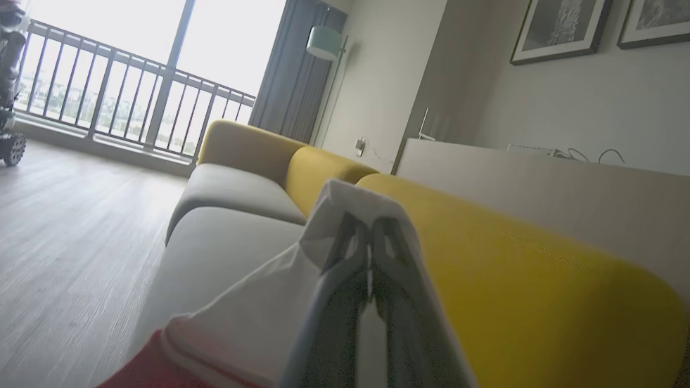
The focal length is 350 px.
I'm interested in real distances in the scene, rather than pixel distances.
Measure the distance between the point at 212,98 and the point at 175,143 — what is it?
55.4 cm

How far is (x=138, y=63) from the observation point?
10.190 feet

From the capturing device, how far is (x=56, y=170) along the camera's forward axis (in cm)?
236.1

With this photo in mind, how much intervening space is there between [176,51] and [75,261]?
2503mm

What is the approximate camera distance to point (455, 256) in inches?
33.69

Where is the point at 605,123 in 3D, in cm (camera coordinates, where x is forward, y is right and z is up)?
(110.3, 90.3, 24.1)

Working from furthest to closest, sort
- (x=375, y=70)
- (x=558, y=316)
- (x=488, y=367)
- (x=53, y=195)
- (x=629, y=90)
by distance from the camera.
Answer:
(x=375, y=70) → (x=53, y=195) → (x=629, y=90) → (x=488, y=367) → (x=558, y=316)

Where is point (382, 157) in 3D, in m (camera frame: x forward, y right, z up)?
(2.009, 0.220, 0.220)

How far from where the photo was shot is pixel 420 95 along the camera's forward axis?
1.811 metres

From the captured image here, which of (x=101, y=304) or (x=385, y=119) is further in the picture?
(x=385, y=119)

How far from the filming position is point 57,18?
9.037 feet

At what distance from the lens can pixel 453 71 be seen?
1.831 meters

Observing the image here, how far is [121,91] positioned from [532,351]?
11.490 feet

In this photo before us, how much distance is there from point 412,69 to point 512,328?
160.5 cm

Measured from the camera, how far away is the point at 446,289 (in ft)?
2.771

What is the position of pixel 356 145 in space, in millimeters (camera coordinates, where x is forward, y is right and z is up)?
(2379, 79, 339)

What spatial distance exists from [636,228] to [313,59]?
123.83 inches

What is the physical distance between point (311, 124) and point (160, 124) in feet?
4.609

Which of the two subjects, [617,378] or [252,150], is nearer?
[617,378]

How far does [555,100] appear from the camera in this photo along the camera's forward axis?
131.2 centimetres

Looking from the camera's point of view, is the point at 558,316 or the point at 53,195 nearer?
the point at 558,316

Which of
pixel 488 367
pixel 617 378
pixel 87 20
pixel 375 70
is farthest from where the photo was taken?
pixel 87 20

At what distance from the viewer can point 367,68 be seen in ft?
8.576
